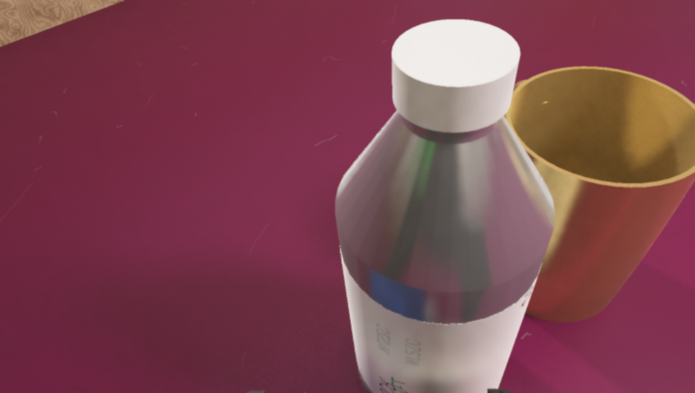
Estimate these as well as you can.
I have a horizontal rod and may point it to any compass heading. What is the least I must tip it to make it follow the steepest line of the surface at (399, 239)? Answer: 59 deg
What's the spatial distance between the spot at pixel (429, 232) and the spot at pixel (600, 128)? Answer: 16.2 cm
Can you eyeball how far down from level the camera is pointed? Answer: 47 deg
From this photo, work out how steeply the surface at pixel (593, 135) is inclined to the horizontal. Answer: 88 deg
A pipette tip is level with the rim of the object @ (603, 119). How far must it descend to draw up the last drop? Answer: 10.2 cm
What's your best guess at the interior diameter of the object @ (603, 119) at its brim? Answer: 7.4 cm
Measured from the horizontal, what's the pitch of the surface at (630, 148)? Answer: 88 deg
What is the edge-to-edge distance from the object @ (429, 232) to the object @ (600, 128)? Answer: 2.0 cm
